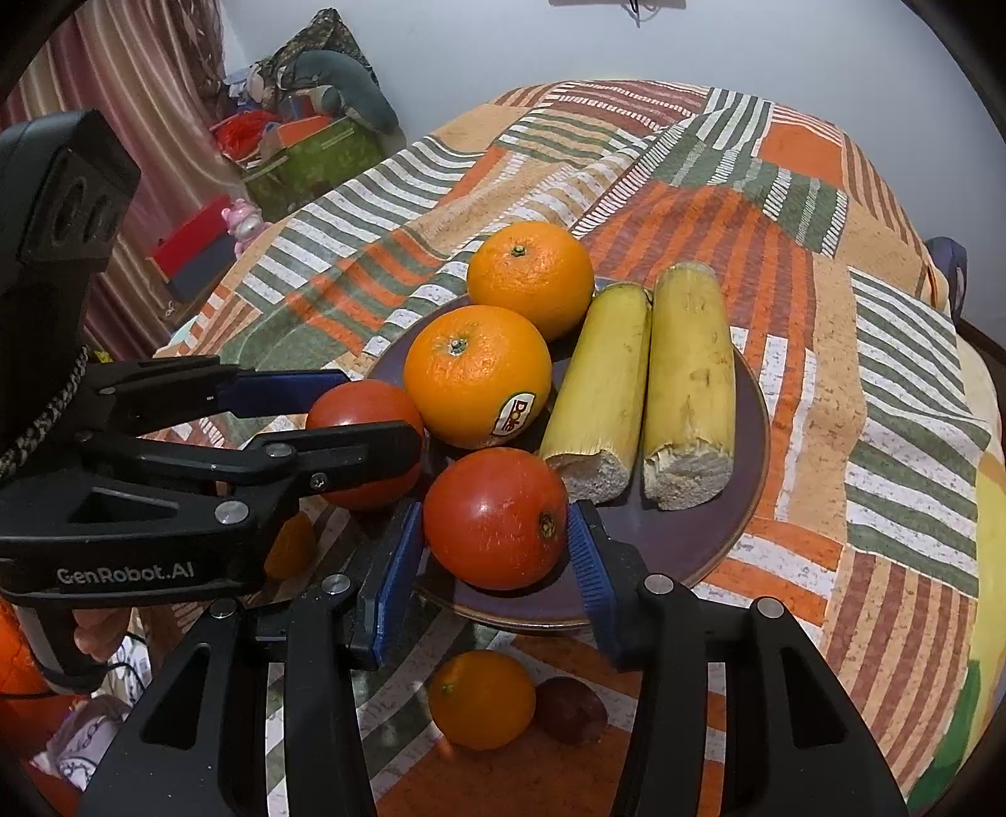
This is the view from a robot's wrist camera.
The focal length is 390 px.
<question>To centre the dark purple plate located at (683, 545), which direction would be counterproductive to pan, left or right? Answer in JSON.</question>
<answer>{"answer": "left"}</answer>
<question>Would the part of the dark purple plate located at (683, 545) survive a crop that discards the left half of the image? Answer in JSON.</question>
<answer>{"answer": "yes"}</answer>
